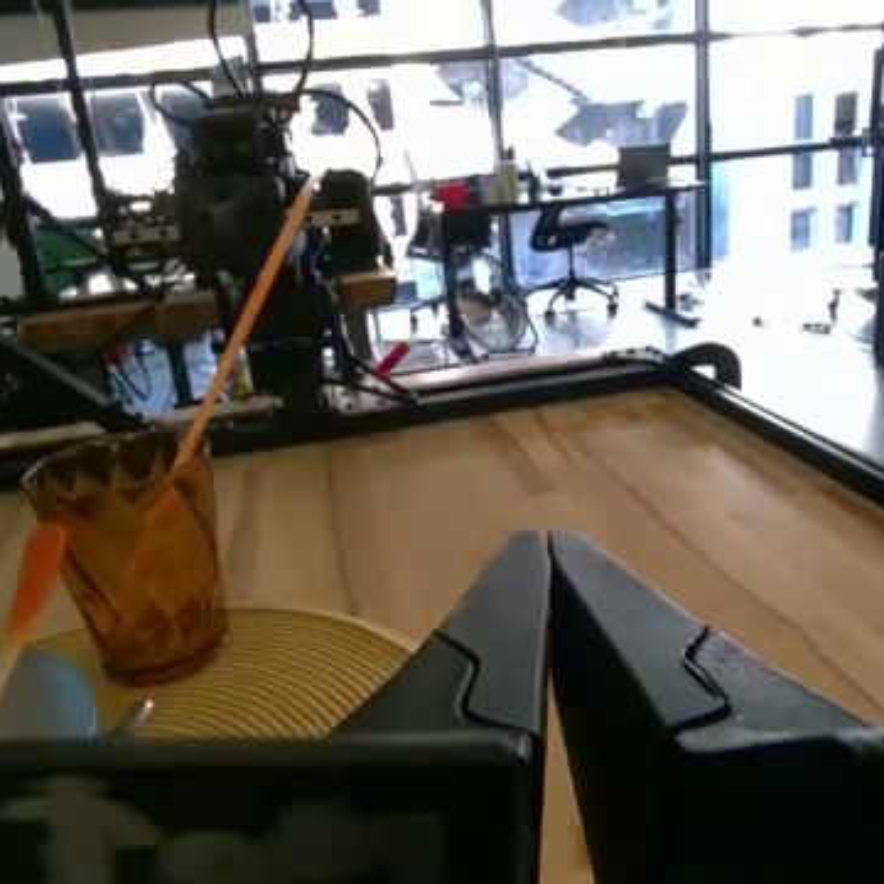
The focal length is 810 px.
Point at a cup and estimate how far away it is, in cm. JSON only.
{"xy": [131, 504], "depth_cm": 36.7}
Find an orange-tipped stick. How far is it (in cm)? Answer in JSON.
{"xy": [50, 538], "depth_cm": 32.8}
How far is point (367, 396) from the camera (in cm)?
78.5
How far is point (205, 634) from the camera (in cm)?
41.8
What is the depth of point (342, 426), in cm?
75.4
